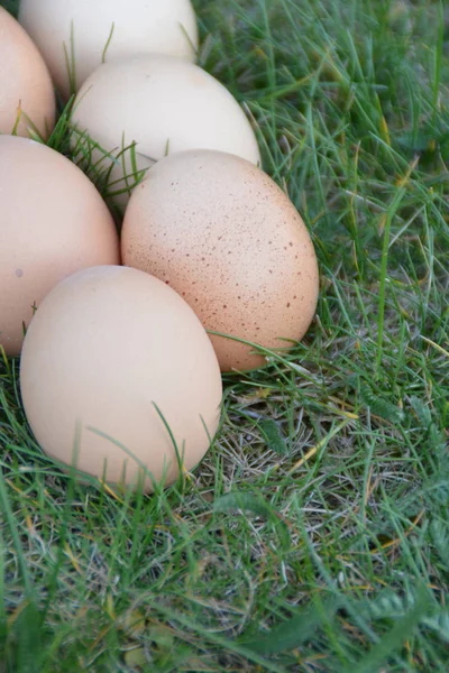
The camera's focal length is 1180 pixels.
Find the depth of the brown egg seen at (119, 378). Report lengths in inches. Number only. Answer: 9.8
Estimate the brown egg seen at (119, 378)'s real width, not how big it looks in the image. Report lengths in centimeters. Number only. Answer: 4.3
